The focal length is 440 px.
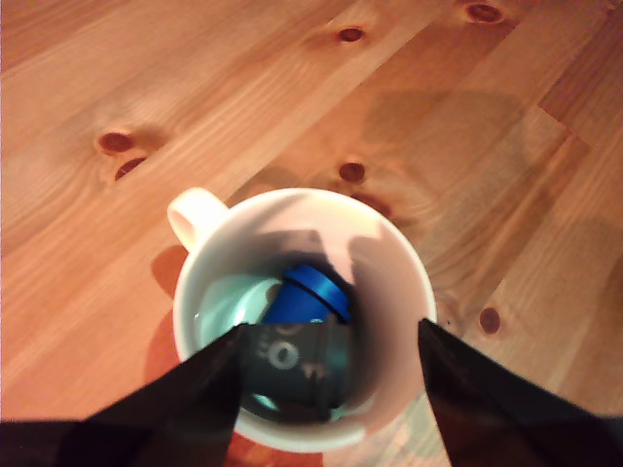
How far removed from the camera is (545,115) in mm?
295

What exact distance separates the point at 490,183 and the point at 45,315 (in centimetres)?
24.7

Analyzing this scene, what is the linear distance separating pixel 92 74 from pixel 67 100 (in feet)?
0.07

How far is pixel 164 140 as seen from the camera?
24.3 centimetres

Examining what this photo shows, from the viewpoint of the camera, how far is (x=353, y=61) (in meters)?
0.29

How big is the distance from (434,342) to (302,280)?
78 mm

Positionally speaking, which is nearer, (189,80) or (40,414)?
(40,414)

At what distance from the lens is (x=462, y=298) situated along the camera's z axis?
235 mm

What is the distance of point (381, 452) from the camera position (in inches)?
7.86

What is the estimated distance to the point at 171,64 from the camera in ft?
0.86

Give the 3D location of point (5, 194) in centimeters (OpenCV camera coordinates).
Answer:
(-15.3, -2.1, 21.8)

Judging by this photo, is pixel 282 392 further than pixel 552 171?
No

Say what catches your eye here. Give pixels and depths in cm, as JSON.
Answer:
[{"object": "small handle", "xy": [190, 210], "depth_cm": 15.7}, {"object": "cup", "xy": [394, 238], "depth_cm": 15.0}, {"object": "dark blue coffee capsule", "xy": [308, 296], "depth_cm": 17.9}]

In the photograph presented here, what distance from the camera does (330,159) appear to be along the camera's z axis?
255 millimetres

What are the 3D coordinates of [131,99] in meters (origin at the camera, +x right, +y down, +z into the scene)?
(-0.103, -0.078, 0.250)

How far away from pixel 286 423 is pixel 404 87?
0.744 ft

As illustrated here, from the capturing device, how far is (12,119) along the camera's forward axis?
0.766 ft

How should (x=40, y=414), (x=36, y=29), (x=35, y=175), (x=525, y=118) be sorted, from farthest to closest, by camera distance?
(x=525, y=118) > (x=36, y=29) > (x=35, y=175) > (x=40, y=414)
